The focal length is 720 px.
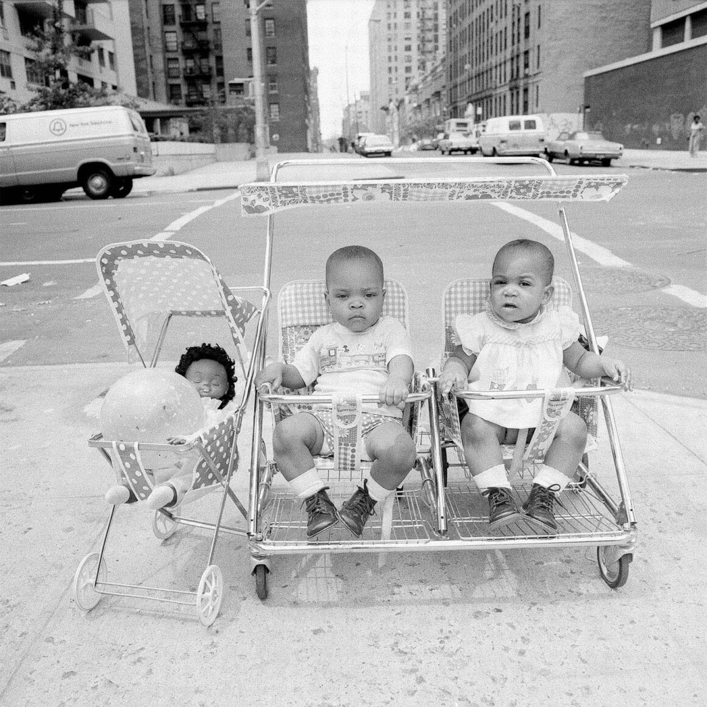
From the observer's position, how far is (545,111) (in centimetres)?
5931

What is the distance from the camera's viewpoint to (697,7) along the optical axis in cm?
4009

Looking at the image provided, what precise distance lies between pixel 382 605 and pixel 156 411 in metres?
1.08

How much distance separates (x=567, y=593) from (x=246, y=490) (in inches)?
63.5

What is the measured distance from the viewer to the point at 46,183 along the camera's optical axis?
1869 cm

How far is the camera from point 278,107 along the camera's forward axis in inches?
3034

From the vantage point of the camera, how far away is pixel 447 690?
221 cm

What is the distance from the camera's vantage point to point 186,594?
8.95 feet

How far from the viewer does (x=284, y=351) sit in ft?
11.1

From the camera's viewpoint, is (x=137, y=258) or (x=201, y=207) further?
(x=201, y=207)

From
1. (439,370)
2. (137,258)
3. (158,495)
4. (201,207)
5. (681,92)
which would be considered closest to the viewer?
(158,495)

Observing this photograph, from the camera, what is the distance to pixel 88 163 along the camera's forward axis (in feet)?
61.1

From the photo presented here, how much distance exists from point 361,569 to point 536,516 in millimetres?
731

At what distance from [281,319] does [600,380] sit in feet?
4.71

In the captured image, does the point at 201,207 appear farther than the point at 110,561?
Yes

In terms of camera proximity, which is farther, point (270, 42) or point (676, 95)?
point (270, 42)

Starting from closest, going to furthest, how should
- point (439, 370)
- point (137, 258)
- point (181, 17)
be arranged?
point (137, 258), point (439, 370), point (181, 17)

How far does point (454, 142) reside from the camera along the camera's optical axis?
4278 cm

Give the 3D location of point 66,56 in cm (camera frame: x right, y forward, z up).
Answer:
(-1179, 2945, 1219)

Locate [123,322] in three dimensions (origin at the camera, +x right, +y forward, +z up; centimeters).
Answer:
(-95, 298, 13)

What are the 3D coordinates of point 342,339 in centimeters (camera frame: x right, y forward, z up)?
(-5, 313, 6)

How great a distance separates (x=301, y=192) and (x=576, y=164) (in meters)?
26.9

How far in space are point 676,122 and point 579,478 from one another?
37.2 meters
